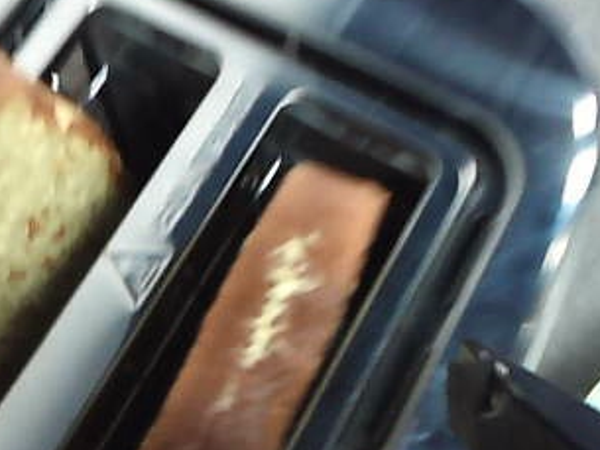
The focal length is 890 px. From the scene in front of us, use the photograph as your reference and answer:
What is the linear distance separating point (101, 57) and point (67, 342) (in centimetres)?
7.1

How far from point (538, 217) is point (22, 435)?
0.376ft

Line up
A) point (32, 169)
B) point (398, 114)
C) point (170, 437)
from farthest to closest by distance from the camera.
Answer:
point (398, 114) > point (32, 169) > point (170, 437)

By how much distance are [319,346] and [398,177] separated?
0.065 metres

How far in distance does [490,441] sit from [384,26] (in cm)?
11.1

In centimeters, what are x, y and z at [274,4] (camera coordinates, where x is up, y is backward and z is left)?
(5.2, -20.8, 0.6)

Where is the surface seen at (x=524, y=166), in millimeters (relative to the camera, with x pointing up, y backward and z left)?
(13, -196, -48)

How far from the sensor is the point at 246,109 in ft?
0.654

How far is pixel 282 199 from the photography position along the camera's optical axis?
0.505ft

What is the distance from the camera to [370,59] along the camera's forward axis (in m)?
0.200

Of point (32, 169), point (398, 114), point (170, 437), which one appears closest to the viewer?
point (170, 437)

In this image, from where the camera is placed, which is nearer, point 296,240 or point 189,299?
point 296,240

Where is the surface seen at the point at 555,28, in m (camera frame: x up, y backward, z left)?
(0.044, -0.205, -0.057)

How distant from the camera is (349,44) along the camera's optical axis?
0.202 m

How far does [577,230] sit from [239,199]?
7.2cm

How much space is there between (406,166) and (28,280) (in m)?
0.085

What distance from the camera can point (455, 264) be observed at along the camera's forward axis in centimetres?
19.1

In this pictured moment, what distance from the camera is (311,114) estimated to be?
0.201 meters

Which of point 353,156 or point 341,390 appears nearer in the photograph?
point 341,390

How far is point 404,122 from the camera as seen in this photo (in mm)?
199

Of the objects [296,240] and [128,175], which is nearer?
[296,240]

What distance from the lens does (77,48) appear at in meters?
0.204

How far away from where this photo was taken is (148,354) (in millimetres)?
185
